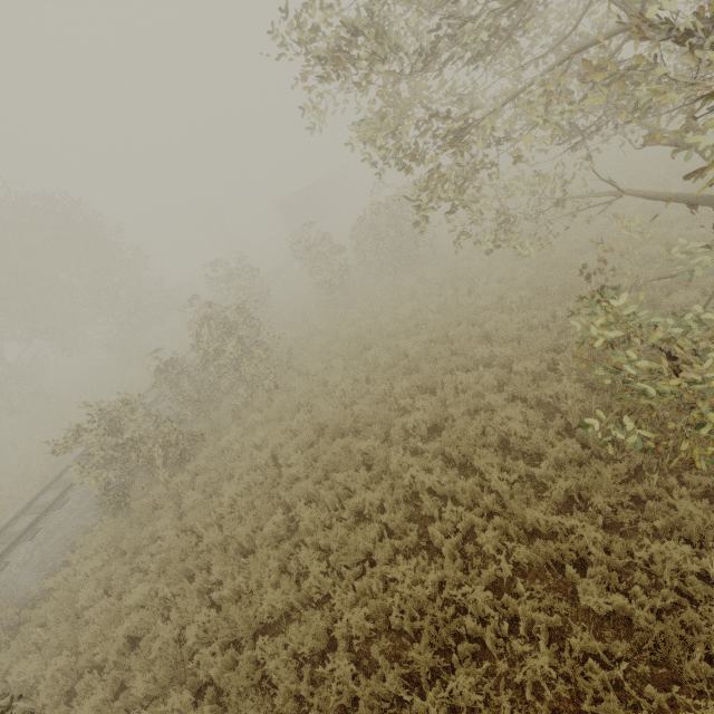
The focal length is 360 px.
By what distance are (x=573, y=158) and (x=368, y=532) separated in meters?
28.0

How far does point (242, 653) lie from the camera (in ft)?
20.4

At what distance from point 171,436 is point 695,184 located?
20.3m

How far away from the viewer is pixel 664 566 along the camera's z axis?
4727mm

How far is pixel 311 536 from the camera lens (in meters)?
7.66

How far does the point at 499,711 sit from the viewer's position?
14.4 ft

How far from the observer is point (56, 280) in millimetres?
23562

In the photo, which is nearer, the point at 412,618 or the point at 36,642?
the point at 412,618

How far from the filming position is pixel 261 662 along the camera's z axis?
577 cm

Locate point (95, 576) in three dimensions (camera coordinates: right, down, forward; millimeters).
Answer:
(-6223, 5215, 8492)

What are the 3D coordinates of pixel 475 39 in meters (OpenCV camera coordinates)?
(1.82, -4.87, 5.48)

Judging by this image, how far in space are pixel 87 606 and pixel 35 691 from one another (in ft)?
4.59

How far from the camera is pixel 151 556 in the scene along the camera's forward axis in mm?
8984

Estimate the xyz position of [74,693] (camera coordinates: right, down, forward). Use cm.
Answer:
(-542, 644, 684)

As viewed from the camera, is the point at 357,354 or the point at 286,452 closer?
the point at 286,452

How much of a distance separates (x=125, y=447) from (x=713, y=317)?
1273 cm

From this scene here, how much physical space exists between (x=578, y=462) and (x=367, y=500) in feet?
13.3

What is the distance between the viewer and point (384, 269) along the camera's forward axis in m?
20.7

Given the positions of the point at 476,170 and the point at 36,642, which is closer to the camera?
the point at 476,170

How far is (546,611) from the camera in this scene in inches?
196

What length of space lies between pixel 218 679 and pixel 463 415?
6781 millimetres

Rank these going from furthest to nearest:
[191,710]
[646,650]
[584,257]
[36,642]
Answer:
[584,257]
[36,642]
[191,710]
[646,650]

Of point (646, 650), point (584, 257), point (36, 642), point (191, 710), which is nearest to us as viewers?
point (646, 650)
